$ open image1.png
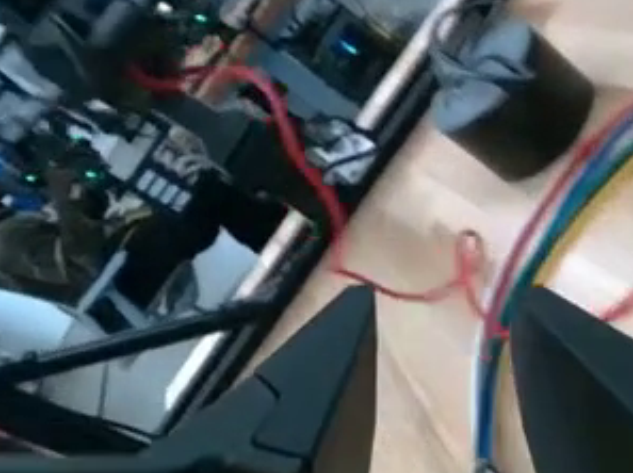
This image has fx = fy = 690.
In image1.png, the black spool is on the right.
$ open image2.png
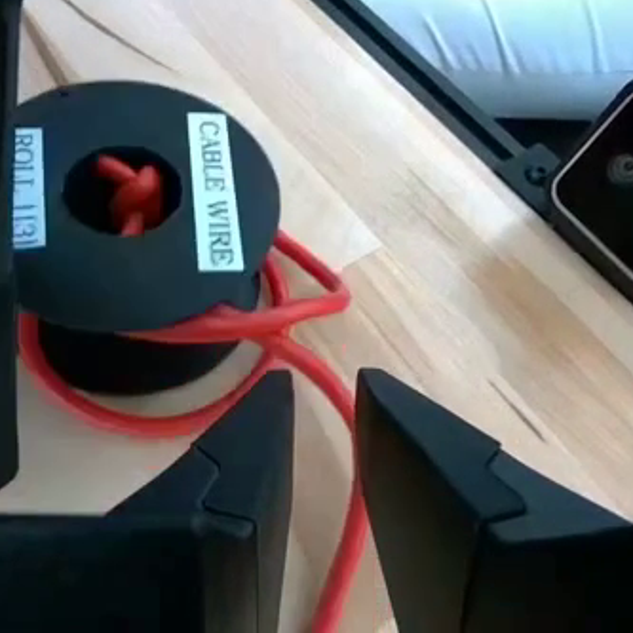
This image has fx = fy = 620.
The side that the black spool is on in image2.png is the left.
